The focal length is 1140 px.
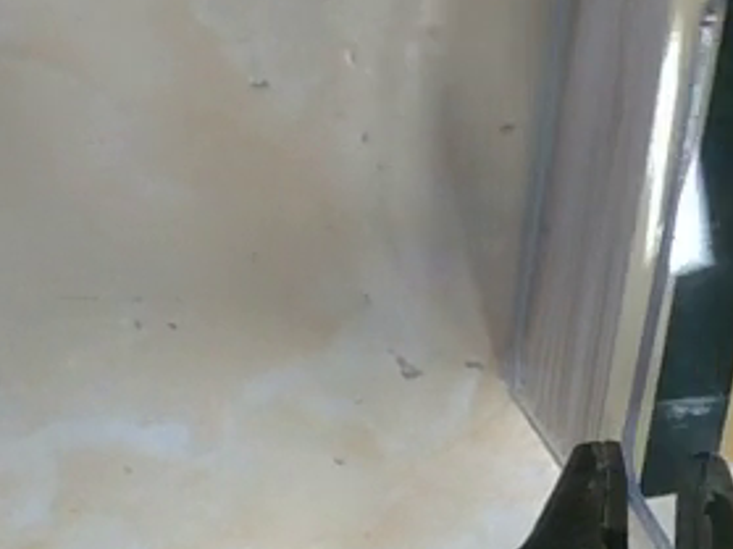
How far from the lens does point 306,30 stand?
154 mm

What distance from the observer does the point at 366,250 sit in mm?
170

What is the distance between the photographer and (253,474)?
7.06 inches

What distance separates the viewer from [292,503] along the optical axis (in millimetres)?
184

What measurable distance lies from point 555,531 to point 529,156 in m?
0.076

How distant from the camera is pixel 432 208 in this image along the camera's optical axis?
0.559 ft

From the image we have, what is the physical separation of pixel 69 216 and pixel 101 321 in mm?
15

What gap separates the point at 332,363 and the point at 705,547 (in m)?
0.085

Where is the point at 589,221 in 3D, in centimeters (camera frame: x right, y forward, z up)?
(3.2, 16.0, 0.8)

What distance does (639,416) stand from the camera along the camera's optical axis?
15.6 centimetres

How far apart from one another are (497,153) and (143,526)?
0.075 meters

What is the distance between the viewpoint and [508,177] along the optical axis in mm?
172

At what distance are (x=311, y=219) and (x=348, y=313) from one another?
0.016 meters

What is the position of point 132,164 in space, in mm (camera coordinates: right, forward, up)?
(-28, 155, 14)

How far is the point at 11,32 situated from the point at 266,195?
0.036m

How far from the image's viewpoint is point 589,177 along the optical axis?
0.160m

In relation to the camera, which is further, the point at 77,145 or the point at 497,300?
the point at 497,300

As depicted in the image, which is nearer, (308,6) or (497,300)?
(308,6)

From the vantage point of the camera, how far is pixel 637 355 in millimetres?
153

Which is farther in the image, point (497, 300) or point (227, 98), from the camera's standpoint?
point (497, 300)

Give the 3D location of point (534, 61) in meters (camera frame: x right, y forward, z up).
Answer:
(0.025, 0.166, 0.031)
